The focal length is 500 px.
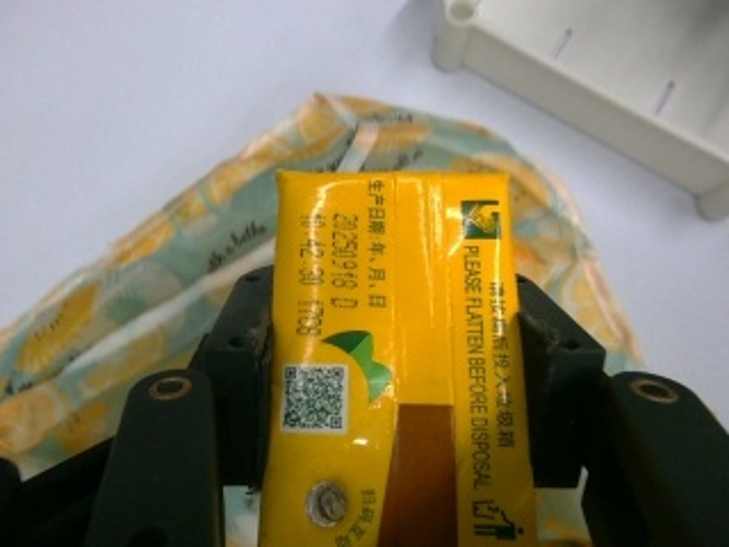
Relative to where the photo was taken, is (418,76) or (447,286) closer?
(447,286)

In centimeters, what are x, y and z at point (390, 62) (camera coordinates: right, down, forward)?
(1.5, -12.0, 28.2)

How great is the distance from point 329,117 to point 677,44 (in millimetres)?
219

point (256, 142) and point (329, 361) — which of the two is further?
point (256, 142)

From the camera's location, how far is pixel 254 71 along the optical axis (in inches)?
10.89

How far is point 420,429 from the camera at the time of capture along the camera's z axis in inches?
3.02

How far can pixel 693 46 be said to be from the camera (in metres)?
0.29

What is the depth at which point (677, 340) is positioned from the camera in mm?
247

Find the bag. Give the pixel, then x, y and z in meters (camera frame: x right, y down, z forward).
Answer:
(137, 297), at (-0.083, 0.009, 0.176)

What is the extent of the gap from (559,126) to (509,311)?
0.23m

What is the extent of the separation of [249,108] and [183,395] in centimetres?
23.4

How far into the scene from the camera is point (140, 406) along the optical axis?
63 mm

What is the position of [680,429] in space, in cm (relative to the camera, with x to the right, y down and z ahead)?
(3.9, 1.9, 6.3)

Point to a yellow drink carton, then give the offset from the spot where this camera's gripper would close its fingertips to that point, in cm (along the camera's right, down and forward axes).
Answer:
[397, 343], offset (0.2, 0.4, -3.3)

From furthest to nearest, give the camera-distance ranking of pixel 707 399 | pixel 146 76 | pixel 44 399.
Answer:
pixel 146 76
pixel 707 399
pixel 44 399

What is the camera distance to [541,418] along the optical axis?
0.251 ft

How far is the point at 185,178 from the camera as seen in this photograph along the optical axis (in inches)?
10.08

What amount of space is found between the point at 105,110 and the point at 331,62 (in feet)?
0.42

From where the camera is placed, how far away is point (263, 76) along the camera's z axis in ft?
0.91
